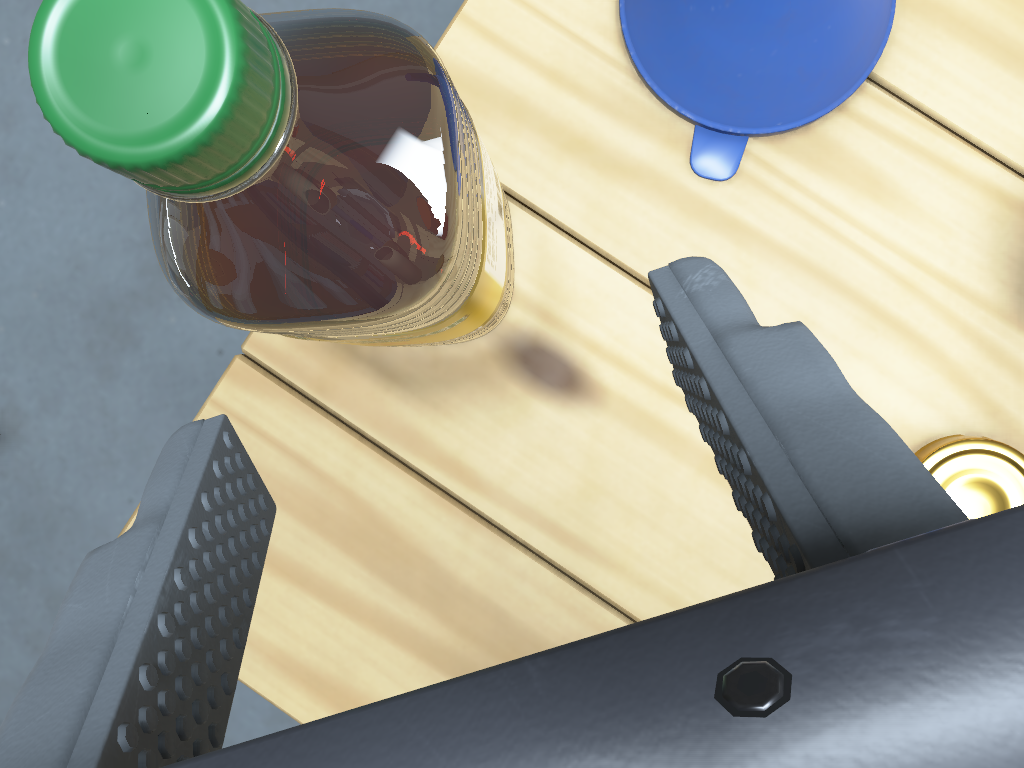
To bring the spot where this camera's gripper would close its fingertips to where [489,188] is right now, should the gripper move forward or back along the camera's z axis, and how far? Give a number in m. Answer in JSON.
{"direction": "forward", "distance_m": 0.154}

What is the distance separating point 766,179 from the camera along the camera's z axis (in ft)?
1.363

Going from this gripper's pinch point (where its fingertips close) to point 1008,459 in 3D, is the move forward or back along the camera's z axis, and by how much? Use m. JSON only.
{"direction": "forward", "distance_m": 0.241}

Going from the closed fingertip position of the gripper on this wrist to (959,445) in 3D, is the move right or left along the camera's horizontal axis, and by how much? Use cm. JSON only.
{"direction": "right", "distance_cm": 19.3}

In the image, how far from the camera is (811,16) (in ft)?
1.204

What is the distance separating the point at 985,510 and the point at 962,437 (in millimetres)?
31

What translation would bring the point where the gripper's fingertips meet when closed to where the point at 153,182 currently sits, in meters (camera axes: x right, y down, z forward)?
(-0.051, -0.036, 0.007)

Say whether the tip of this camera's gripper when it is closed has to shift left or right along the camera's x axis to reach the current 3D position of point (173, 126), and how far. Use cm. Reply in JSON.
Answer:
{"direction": "left", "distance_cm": 4.4}

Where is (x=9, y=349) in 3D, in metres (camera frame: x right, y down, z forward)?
(-0.707, -0.049, 1.363)

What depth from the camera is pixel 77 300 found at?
53.31 inches

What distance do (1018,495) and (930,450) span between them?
0.127 feet

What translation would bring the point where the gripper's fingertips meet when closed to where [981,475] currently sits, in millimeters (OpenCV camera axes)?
(203, 36, 243)

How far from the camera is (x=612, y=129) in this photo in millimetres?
420

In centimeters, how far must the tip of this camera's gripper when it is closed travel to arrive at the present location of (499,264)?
18.7

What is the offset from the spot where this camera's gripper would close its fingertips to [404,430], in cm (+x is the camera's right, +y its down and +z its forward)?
(-3.8, 1.9, 27.4)

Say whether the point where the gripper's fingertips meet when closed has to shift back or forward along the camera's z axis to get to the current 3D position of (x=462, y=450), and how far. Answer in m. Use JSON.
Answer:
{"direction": "forward", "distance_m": 0.272}

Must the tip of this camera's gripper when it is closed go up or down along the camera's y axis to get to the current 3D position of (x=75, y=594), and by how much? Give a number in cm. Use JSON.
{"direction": "down", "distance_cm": 2.4}

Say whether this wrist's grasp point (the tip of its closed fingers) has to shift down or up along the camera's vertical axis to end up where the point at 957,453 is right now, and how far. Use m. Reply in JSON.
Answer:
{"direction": "down", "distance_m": 0.027}

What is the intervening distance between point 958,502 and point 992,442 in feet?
0.092

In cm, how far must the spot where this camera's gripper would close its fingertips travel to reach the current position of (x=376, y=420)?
28.0
